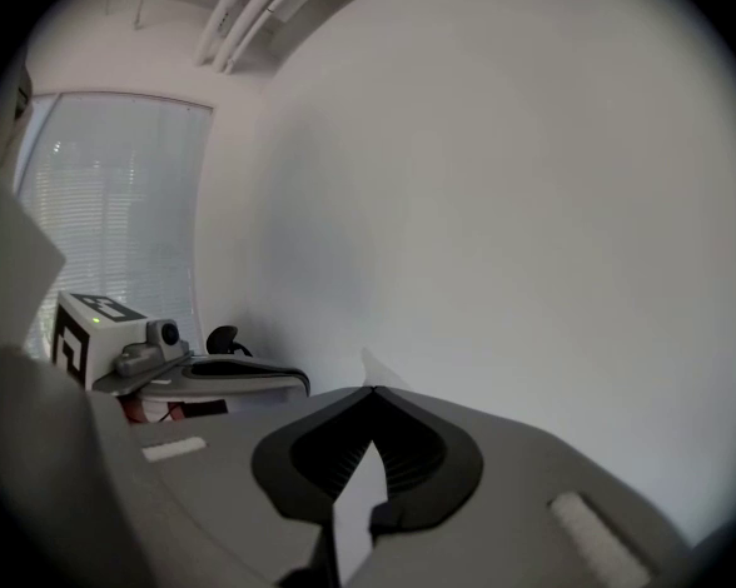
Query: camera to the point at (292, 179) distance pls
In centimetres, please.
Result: 64.9
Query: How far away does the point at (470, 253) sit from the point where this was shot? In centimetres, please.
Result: 31.6
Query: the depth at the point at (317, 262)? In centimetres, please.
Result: 59.2
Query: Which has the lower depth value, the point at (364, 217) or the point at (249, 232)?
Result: point at (364, 217)
